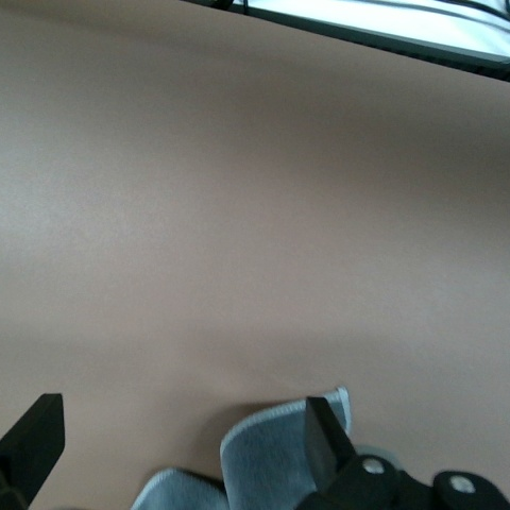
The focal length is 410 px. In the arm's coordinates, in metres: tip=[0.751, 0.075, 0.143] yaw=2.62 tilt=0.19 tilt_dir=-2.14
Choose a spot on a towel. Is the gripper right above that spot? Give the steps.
Towel: at (268, 459)
Going straight down, the gripper lands at: (197, 350)
Gap right in the picture ~ 0.049 m
Gap up in the picture ~ -0.076 m
Picture right, in the arm's axes = (cos(yaw), sin(yaw)) = (cos(2.62), sin(2.62)) = (-0.867, 0.498)
Picture up, in the arm's axes = (-sin(yaw), cos(yaw)) = (-0.498, -0.867)
Move = gap right * picture right + gap up * picture up = 0.049 * (-0.867, 0.498) + (-0.076) * (-0.498, -0.867) = (-0.005, 0.090) m
New position = tip + move = (0.751, 0.075) + (-0.005, 0.090) = (0.746, 0.165) m
Length of the move = sqrt((-0.005)**2 + 0.090**2) = 0.090 m
Lined up (within 0.02 m)? 0.090 >= 0.02, so no
